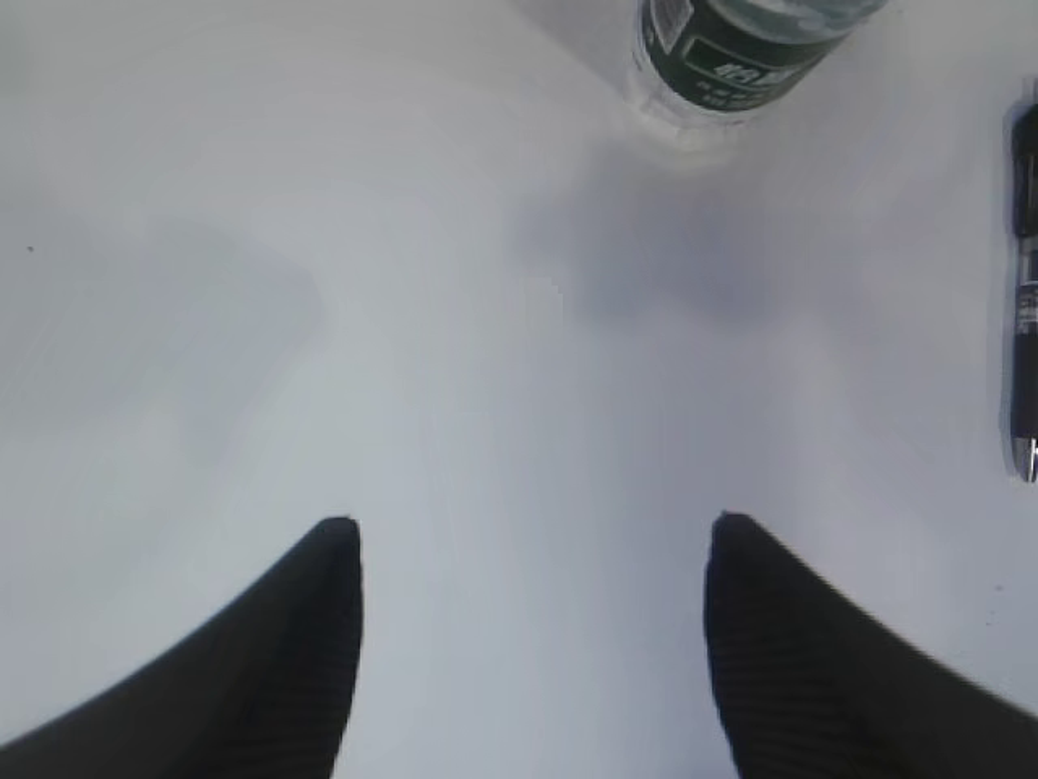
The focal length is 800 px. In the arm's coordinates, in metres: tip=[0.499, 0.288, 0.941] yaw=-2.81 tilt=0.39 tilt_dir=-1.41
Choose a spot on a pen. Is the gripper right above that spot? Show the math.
Pen: at (1025, 133)
Spot straight below the gripper: (495, 464)
Error right in the image ≈ 0.184 m
Error up in the image ≈ 0.116 m
Image right, in the arm's axes = (cos(yaw), sin(yaw)) = (cos(-2.81), sin(-2.81)) = (-0.946, -0.326)
Image up, in the arm's axes = (-sin(yaw), cos(yaw)) = (0.326, -0.946)
Move = error right × image right + error up × image up = 0.184 × (-0.946, -0.326) + 0.116 × (0.326, -0.946) = (-0.136, -0.170) m
Target = tip + move = (0.499, 0.288) + (-0.136, -0.170) = (0.363, 0.118) m
Distance to move = √((-0.136)² + (-0.170)²) = 0.218 m
Lined up (within 0.02 m)? 0.218 ≥ 0.02, so no
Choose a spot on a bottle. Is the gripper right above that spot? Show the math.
Bottle: at (716, 60)
Spot straight below the gripper: (495, 464)
Error right in the image ≈ 0.057 m
Error up in the image ≈ 0.117 m
Image right, in the arm's axes = (cos(yaw), sin(yaw)) = (cos(-2.81), sin(-2.81)) = (-0.946, -0.326)
Image up, in the arm's axes = (-sin(yaw), cos(yaw)) = (0.326, -0.946)
Move = error right × image right + error up × image up = 0.057 × (-0.946, -0.326) + 0.117 × (0.326, -0.946) = (-0.016, -0.129) m
Target = tip + move = (0.499, 0.288) + (-0.016, -0.129) = (0.483, 0.159) m
Distance to move = √((-0.016)² + (-0.129)²) = 0.130 m
Lined up (within 0.02 m)? 0.130 ≥ 0.02, so no
